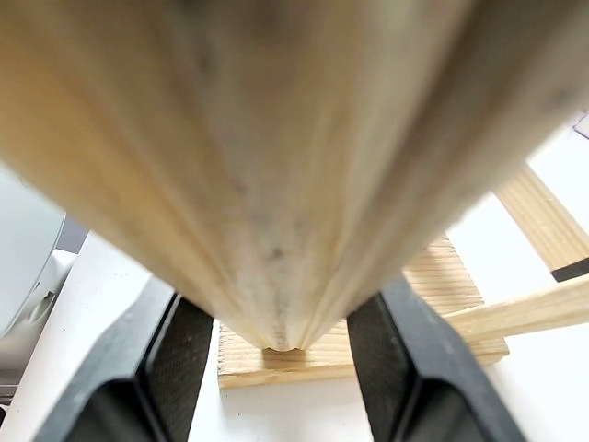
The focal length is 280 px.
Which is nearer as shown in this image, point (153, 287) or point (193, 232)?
point (193, 232)

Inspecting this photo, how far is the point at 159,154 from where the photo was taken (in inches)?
1.48

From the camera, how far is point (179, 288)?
6.6cm

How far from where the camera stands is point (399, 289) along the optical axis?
69 millimetres

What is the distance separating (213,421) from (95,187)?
20.2 cm

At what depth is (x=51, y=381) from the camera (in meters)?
0.197

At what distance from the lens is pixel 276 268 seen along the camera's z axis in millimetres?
58

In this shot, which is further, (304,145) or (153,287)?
(153,287)

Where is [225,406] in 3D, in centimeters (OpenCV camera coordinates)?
(-4.5, 11.9, 19.7)

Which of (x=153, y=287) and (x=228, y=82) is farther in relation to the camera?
(x=153, y=287)

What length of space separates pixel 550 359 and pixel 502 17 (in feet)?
1.049

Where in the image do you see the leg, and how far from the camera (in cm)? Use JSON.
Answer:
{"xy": [277, 157], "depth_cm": 3.8}

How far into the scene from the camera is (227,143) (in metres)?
0.037

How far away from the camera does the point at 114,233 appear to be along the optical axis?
0.048 m

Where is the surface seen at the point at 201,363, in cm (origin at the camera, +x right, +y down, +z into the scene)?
(-2.5, 3.6, 8.0)

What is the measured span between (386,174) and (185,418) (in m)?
0.075

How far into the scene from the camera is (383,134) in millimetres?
37
